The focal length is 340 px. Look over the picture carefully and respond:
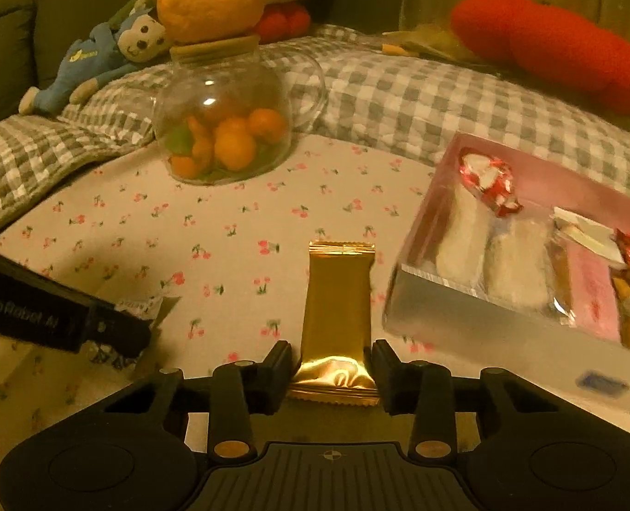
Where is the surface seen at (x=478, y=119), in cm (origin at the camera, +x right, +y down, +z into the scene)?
(15.9, -13.5, 29.1)

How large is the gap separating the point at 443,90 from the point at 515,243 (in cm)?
20.2

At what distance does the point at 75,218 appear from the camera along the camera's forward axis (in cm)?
27.2

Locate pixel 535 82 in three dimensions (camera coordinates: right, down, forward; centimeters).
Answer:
(29.8, -24.3, 35.5)

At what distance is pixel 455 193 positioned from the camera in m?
0.215

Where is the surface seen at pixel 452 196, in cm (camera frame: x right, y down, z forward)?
(9.1, -4.0, 21.4)

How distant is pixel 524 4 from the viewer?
30.4 centimetres

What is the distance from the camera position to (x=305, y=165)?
1.039ft

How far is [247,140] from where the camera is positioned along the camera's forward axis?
293mm

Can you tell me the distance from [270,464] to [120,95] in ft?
1.615

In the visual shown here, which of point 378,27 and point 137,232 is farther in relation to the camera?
point 378,27

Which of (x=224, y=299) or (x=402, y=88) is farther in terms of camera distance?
(x=402, y=88)

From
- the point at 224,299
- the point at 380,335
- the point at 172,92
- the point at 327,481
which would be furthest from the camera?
the point at 172,92

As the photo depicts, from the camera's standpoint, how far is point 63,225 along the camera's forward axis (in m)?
0.263

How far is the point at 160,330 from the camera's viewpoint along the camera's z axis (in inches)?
7.19

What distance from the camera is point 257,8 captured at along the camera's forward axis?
0.239m

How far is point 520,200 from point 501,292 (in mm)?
150

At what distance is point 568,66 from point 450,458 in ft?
1.485

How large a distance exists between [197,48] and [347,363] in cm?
26.6

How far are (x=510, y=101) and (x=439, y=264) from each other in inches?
10.15

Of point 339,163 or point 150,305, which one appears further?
point 339,163

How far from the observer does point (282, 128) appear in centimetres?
31.3

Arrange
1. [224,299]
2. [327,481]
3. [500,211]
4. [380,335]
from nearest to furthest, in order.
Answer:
[327,481], [380,335], [224,299], [500,211]
